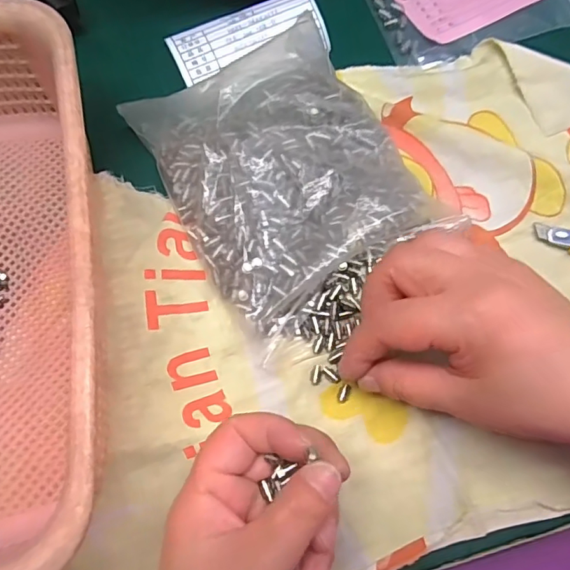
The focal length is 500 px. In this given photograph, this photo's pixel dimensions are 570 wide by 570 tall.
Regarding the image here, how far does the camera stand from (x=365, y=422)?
26.2cm

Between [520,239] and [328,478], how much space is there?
18.8 cm

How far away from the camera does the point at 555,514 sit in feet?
0.793

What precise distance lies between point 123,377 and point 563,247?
0.865 feet

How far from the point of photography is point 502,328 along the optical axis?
7.80 inches

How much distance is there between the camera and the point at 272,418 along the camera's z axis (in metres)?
0.224

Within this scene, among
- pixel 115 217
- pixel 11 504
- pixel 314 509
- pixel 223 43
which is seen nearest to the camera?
pixel 314 509

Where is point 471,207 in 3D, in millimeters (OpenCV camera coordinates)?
(114, -47, 304)

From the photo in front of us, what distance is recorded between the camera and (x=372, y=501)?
25.0 cm

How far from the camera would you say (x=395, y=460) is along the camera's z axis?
0.256 m

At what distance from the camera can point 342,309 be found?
0.279 metres

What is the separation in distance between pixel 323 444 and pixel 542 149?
0.241 meters

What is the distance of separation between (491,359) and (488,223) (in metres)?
0.130

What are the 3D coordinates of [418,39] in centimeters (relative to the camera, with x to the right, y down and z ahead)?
(9.2, -16.9, 34.9)

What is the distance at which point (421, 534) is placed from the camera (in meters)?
0.242

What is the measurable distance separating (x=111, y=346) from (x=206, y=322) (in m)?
0.055

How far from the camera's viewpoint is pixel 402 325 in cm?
21.8

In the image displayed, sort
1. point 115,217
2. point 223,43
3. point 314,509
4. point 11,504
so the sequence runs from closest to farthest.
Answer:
point 314,509 < point 11,504 < point 115,217 < point 223,43

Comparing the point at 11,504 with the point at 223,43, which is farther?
the point at 223,43

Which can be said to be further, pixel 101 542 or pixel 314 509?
pixel 101 542

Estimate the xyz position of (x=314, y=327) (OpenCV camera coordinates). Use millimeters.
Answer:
(17, 24, 280)

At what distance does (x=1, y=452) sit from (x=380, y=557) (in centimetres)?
19.7
